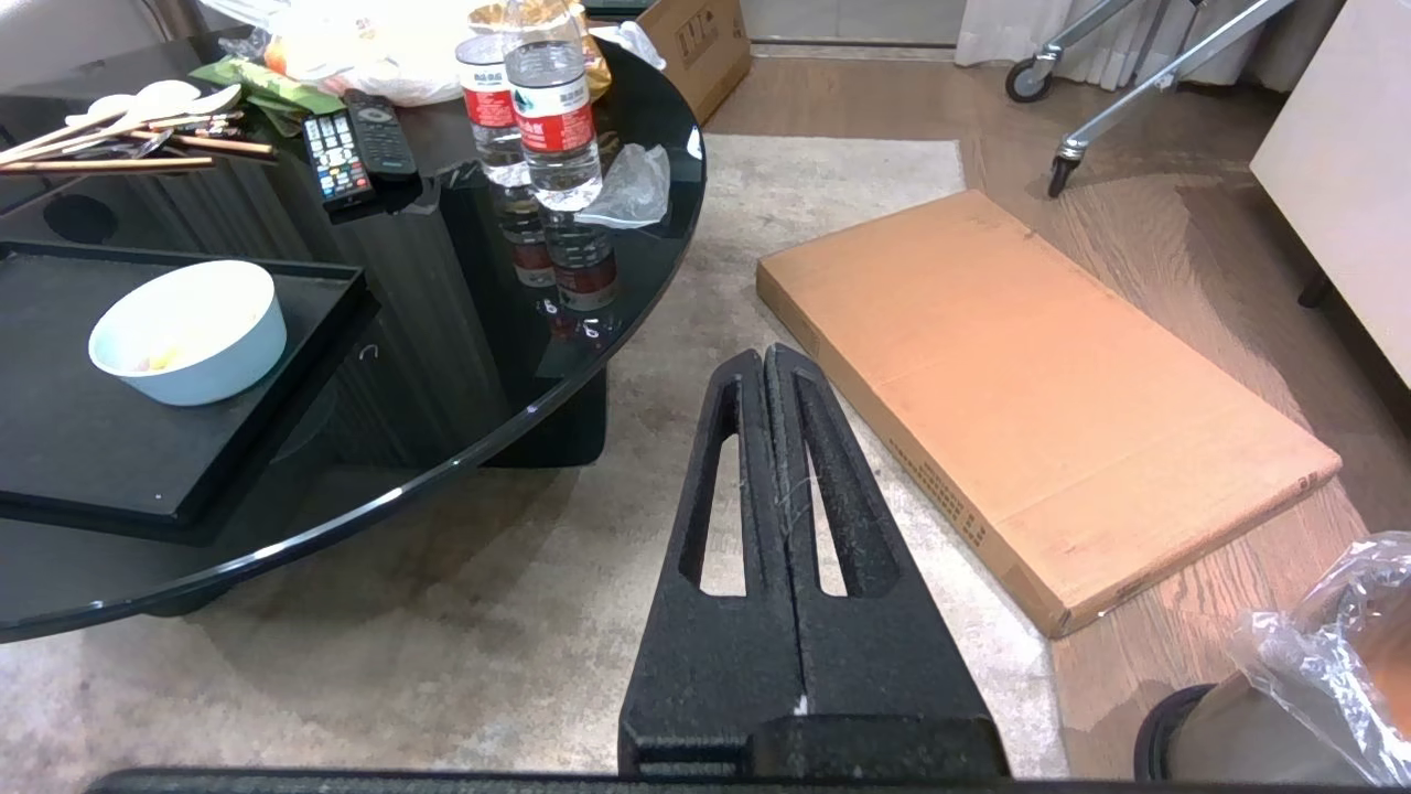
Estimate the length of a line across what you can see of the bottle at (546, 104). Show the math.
True size: about 6.3 cm
Endpoints: (514, 109), (588, 99)
Size in the image = sqrt((588 - 514)^2 + (109 - 99)^2) = 75 px
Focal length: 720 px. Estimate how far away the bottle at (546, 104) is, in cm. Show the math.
Distance = focal length * true size / size in the image = 720 * 6.3 / 75 = 60.5 cm
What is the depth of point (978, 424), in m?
0.945
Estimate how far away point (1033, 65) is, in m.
1.653
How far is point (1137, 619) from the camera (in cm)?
82.6
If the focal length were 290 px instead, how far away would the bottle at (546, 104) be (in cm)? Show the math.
Distance = focal length * true size / size in the image = 290 * 6.3 / 75 = 24.4 cm
